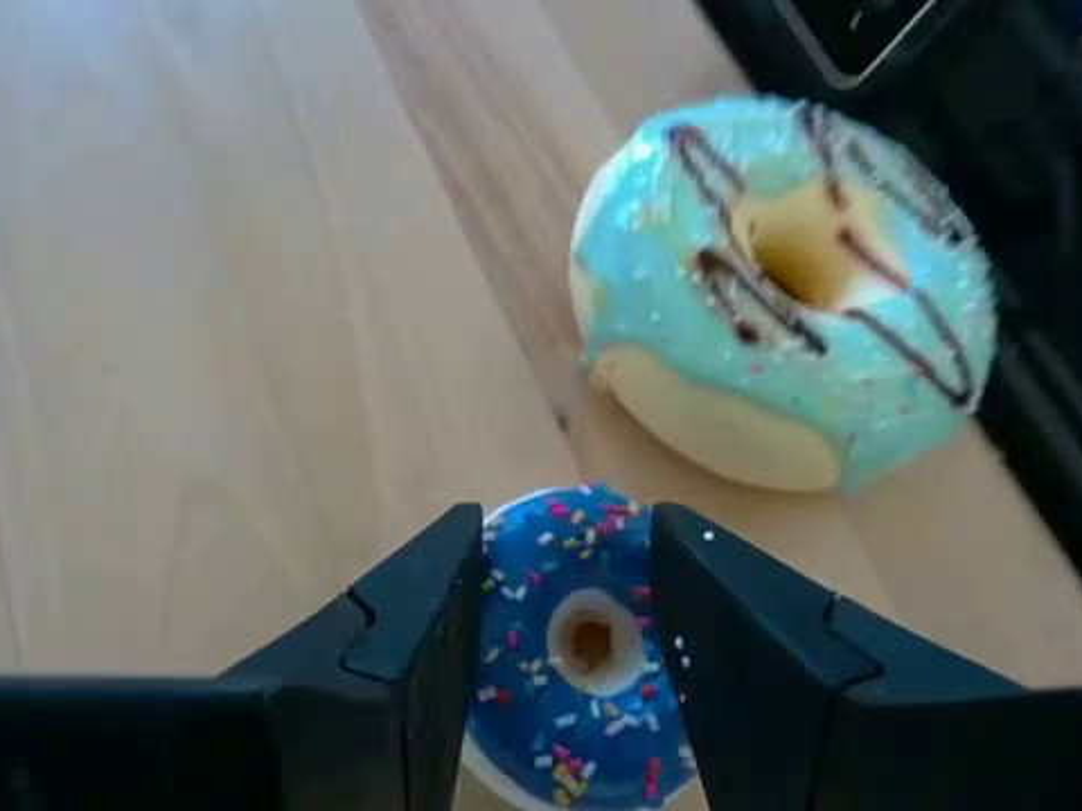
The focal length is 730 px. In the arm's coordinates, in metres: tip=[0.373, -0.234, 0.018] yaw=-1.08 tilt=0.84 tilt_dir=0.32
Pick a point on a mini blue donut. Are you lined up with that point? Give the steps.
Mini blue donut: at (571, 690)
Going straight down, the gripper lands at: (568, 545)
Offset right in the image ≈ 0.000 m
Offset up in the image ≈ -0.021 m
Image right, in the arm's axes = (cos(yaw), sin(yaw)) = (cos(-1.08), sin(-1.08)) = (0.471, -0.882)
Image up, in the arm's axes = (-sin(yaw), cos(yaw)) = (0.882, 0.471)
Move = offset right × image right + offset up × image up = 0.000 × (0.471, -0.882) + (-0.021) × (0.882, 0.471) = (-0.019, -0.010) m
Goal = tip + move = (0.373, -0.234) + (-0.019, -0.010) = (0.354, -0.244) m
Distance to move = √((-0.019)² + (-0.010)²) = 0.021 m
Lined up (within 0.02 m)? 0.021 ≥ 0.02, so no
